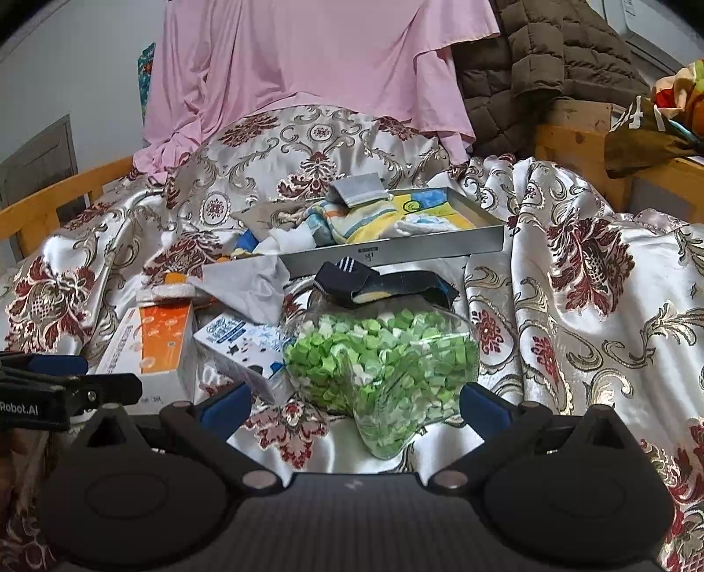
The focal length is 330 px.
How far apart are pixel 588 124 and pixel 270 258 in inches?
24.98

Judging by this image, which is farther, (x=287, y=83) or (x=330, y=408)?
(x=287, y=83)

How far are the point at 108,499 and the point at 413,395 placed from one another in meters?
0.182

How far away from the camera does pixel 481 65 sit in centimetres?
61.6

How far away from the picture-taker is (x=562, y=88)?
441 millimetres

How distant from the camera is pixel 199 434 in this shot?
71 millimetres

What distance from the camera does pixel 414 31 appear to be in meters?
0.760

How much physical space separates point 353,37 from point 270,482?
3.928 feet

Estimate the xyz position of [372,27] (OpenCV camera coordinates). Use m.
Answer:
(0.053, -0.930, 0.792)

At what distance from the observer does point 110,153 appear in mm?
1015

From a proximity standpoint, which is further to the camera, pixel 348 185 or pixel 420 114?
pixel 420 114

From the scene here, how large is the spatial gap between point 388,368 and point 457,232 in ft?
0.800

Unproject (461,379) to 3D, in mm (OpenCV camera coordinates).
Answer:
(70, 49, 206)

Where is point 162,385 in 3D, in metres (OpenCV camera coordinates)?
(-0.141, 0.057, 0.202)

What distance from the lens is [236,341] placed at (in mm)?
274

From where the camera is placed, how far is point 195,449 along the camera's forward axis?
65mm

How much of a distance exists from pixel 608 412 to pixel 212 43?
1343 mm

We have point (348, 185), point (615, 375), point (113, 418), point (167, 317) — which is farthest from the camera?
point (348, 185)

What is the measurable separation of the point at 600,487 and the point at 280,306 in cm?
30.7

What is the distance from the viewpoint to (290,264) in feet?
1.274

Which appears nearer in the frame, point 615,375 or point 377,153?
point 615,375

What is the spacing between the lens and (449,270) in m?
0.376

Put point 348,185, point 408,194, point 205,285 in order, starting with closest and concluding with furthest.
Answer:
point 205,285
point 348,185
point 408,194
